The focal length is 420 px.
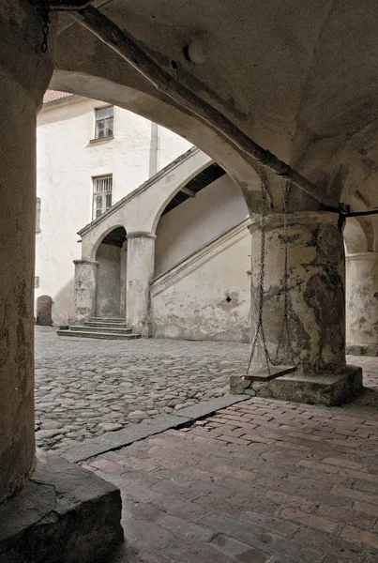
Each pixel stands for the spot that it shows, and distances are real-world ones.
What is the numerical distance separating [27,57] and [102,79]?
67.2 inches

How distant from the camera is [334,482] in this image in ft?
9.01

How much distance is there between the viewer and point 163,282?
14266 millimetres

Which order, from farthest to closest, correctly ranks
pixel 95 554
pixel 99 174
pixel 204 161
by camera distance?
1. pixel 99 174
2. pixel 204 161
3. pixel 95 554

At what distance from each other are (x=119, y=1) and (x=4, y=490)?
337 centimetres

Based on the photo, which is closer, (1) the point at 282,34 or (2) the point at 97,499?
(2) the point at 97,499

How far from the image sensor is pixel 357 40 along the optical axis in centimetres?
385

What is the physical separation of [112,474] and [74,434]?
0.96 metres

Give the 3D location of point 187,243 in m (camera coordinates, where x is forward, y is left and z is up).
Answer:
(16.86, 0.08, 1.54)

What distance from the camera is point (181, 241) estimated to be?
55.6 ft

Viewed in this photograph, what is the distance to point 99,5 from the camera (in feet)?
9.31

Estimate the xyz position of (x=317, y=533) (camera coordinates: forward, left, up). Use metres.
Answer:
(2.13, -0.66, -1.29)

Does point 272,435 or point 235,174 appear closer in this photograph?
point 272,435

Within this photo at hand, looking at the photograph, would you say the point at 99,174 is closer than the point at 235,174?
No

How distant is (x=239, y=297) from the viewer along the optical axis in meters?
13.1

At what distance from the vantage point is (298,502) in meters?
2.46

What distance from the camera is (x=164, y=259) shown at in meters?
17.3

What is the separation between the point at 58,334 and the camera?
48.3ft

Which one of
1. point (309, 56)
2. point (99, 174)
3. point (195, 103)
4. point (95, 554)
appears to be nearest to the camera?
point (95, 554)

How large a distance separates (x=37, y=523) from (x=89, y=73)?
10.2 ft

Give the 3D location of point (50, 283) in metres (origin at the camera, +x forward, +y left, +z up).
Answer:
(19.53, 6.51, -0.11)

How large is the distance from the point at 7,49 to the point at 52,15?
44cm

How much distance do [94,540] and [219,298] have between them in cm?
1164
